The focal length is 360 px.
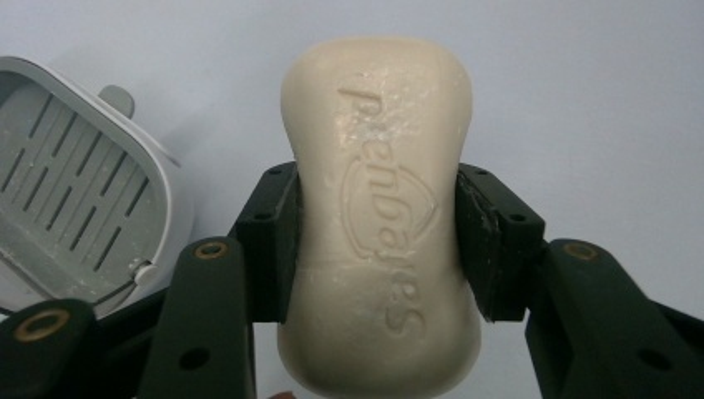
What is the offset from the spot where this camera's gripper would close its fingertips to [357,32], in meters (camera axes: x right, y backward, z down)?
(-0.001, -0.105, -0.094)

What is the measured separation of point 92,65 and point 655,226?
1.083ft

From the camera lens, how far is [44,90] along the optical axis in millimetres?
169

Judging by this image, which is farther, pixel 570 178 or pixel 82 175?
pixel 570 178

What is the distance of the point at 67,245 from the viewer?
169 millimetres

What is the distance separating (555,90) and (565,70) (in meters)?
0.014

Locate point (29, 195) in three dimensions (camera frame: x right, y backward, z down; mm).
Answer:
(-157, -173, -2)

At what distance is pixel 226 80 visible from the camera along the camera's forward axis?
21.0 centimetres

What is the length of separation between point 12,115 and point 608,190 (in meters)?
0.305

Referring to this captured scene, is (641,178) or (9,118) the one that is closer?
(9,118)

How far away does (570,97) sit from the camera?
0.202m

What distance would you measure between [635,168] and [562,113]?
0.048 m

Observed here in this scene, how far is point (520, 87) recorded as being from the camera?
20.4cm

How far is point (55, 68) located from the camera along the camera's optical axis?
21.3 cm

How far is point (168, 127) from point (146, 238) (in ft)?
0.262

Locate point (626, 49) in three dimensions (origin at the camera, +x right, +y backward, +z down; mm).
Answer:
(157, -204, -86)

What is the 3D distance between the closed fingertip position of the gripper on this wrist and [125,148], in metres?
0.117

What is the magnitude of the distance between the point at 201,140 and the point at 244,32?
71 millimetres

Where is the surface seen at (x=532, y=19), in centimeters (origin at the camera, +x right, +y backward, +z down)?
(10.5, -20.9, -10.6)

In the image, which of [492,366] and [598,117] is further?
[598,117]

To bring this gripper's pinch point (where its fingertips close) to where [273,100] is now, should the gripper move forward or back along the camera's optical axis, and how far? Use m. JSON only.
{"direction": "forward", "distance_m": 0.099}

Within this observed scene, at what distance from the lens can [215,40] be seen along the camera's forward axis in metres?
0.214

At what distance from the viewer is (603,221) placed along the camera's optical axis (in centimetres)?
19.0

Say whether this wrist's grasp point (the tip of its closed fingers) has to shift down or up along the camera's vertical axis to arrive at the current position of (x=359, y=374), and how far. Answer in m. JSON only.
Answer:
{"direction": "down", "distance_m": 0.040}

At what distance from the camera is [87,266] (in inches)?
6.44
